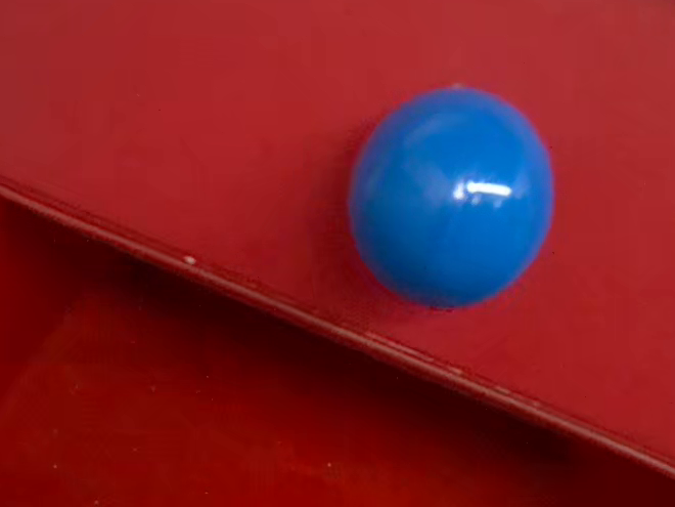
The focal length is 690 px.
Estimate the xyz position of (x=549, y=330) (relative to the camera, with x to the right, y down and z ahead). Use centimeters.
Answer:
(3.7, 1.3, 12.0)

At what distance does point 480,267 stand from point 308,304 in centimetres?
4.0

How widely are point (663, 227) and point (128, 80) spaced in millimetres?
87

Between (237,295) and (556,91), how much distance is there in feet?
0.206

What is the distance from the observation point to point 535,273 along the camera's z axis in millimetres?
117

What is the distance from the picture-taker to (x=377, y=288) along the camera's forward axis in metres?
0.122

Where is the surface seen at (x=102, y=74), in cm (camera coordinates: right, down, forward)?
(-3.8, -2.6, 11.5)

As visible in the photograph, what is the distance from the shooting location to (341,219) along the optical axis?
0.118m

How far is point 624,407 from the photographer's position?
4.88 inches

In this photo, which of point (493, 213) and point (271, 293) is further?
point (271, 293)

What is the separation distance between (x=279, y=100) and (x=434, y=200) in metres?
0.033

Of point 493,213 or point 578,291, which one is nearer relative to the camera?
point 493,213

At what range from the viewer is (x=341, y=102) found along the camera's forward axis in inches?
4.36

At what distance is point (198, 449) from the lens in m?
0.177

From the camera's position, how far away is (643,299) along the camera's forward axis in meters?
0.116

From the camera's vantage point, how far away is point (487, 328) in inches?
4.80

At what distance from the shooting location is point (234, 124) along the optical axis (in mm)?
115

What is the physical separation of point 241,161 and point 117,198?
0.082ft

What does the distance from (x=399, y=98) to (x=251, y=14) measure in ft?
0.082

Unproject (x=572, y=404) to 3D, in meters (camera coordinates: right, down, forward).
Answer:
(0.043, 0.026, 0.125)
